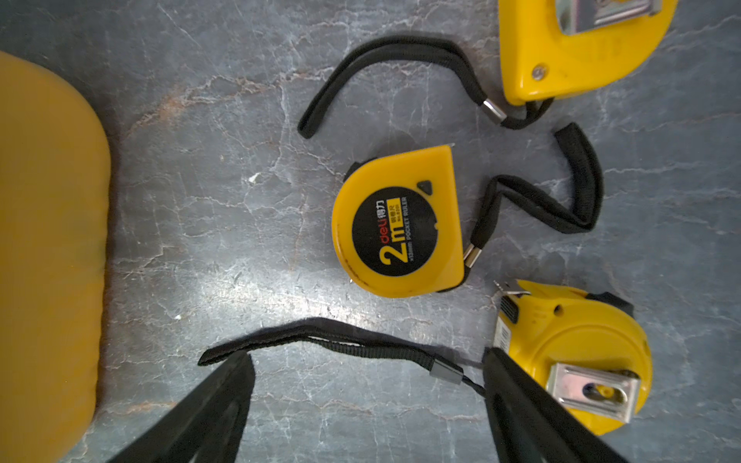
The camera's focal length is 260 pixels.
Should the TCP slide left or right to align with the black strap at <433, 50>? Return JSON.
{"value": "right"}
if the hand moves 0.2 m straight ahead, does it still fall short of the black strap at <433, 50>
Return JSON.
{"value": false}
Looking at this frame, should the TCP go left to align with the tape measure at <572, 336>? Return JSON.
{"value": false}
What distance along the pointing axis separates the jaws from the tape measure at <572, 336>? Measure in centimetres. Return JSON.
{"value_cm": 1.5}
